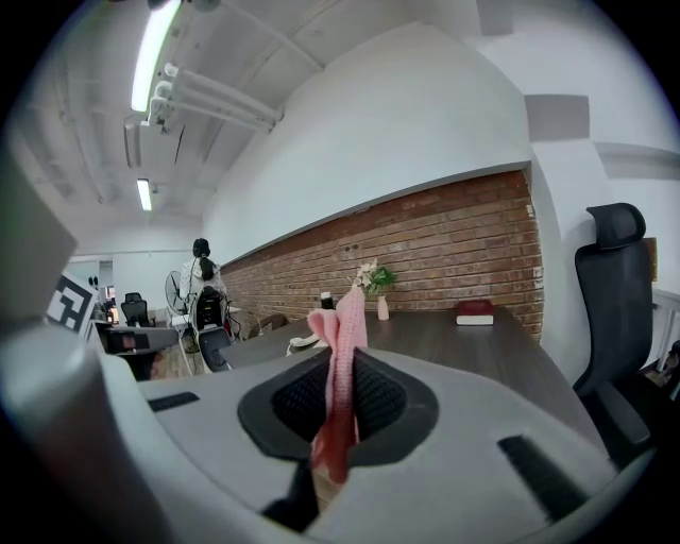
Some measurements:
1. Of pixel (234, 184) and the cloth, which one is farther from the camera? Return JSON.
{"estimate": "pixel (234, 184)"}
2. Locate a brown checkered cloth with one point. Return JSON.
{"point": null}
3. Estimate depth: pixel (323, 233). [m] Return JSON.
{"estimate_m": 1.241}
